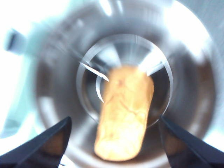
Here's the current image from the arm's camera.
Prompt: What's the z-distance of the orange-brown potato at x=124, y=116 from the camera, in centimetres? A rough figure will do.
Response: 14 cm

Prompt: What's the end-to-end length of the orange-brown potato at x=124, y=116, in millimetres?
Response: 92 mm

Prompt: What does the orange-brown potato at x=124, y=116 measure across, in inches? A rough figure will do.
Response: 2 in

